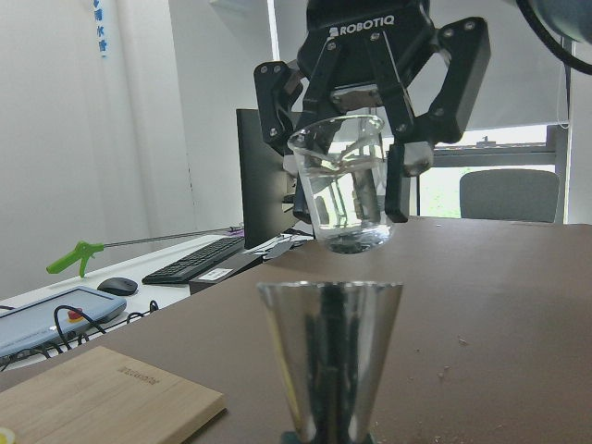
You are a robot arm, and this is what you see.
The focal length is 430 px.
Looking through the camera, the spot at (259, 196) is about 1.033m away.
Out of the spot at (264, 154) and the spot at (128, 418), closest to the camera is the spot at (128, 418).
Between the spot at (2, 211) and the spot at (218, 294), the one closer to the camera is the spot at (218, 294).
